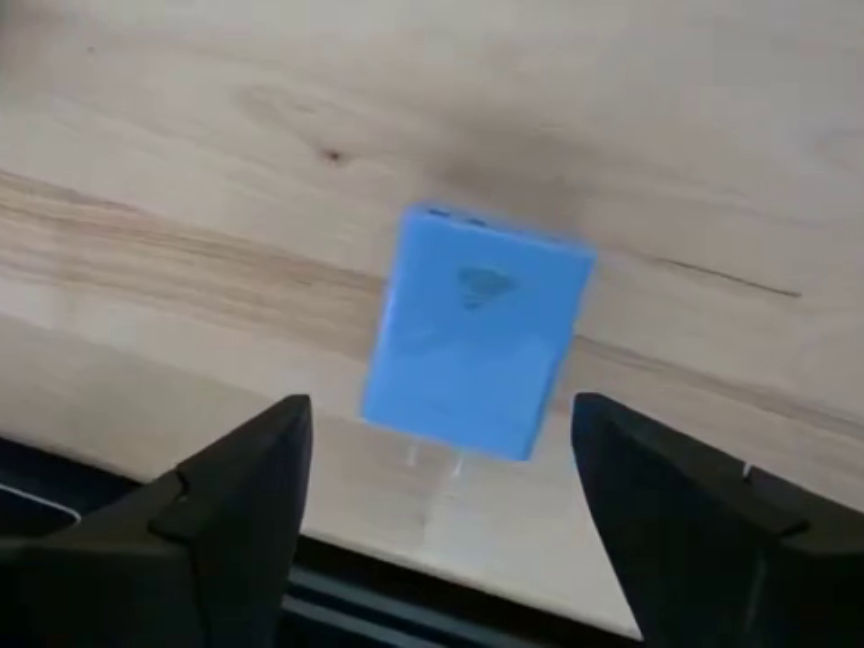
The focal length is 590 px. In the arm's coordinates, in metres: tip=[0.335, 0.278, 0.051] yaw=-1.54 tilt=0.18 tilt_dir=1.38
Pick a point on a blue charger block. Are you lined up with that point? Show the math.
Blue charger block: at (486, 285)
Spot straight below the gripper: (461, 360)
Error right in the picture ≈ 0.005 m
Error up in the picture ≈ 0.018 m
Picture right, in the arm's axes = (cos(yaw), sin(yaw)) = (cos(-1.54), sin(-1.54)) = (0.031, -1.000)
Picture up, in the arm's axes = (-sin(yaw), cos(yaw)) = (1.000, 0.031)
Move = error right × picture right + error up × picture up = 0.005 × (0.031, -1.000) + 0.018 × (1.000, 0.031) = (0.018, -0.004) m
Goal = tip + move = (0.335, 0.278) + (0.018, -0.004) = (0.353, 0.274) m
Length of the move = √(0.018² + (-0.004)²) = 0.018 m
Lined up (within 0.02 m)? 0.018 < 0.02, so yes
